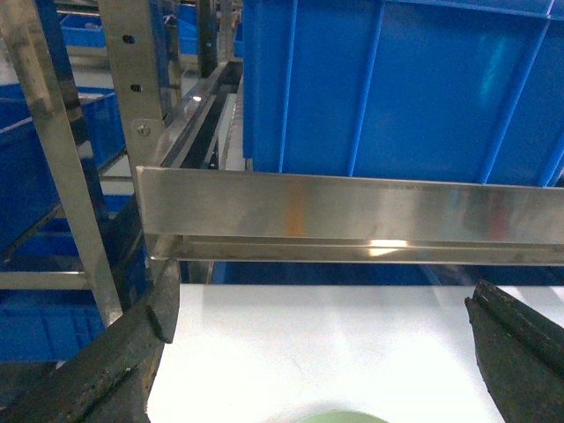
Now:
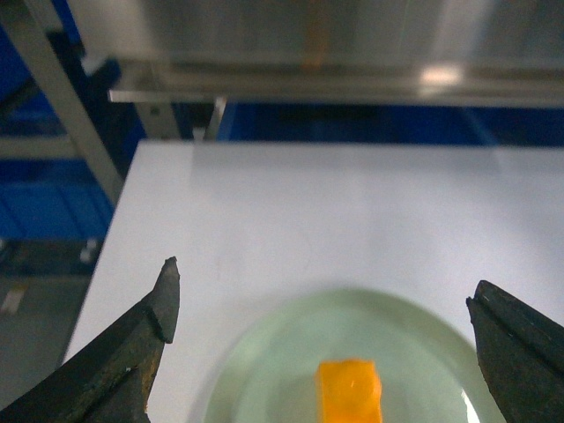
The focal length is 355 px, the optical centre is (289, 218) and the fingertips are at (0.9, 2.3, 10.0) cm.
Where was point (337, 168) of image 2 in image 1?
[317, 305]
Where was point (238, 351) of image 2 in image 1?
out of view
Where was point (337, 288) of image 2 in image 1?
[328, 412]
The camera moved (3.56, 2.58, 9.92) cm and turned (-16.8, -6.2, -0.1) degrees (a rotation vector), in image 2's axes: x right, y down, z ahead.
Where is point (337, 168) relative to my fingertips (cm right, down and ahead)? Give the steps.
In image 1: (317, 305)
Lens distortion: small
Without the rotation = (317, 305) rotated by (16.8, 6.2, 0.1) degrees = (355, 200)
Shift in y = 200 - 168 = 32 px
Pixels from centre = 200 - 218 = -18 px
Depth = (focal length * move down - pixels from centre * move ahead) / shift = (355 * 2.58 - (-18) * 9.92) / 32 = (915.9 - (-178.56)) / 32 = 1094.46 / 32 = 34.2 cm
Right of the camera = (x - centre x) * depth / focal length = (337 - 289) * 34.2 / 355 = 4.6 cm
Down from the camera = (y - centre y) * depth / focal length = (168 - 218) * 34.2 / 355 = -4.8 cm
Offset = (right, down, depth) - fingertips = (4.6, -4.8, 34.2) - (0.9, 2.3, 10.0) = (3.7, -7.1, 24.2) cm
Would closing now pinch that exact spot? no
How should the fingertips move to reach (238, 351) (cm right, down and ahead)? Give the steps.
In image 1: out of view, so can't triangulate
Estimated depth: about 22.6 cm
Right of the camera = (x - centre x) * depth / focal length = (238 - 289) * 22.6 / 355 = -3.2 cm
Down from the camera = (y - centre y) * depth / focal length = (351 - 218) * 22.6 / 355 = 8.5 cm
Offset = (right, down, depth) - fingertips = (-3.2, 8.5, 22.6) - (0.9, 2.3, 10.0) = (-4.1, 6.2, 12.6) cm
Would closing now pinch that exact spot? no
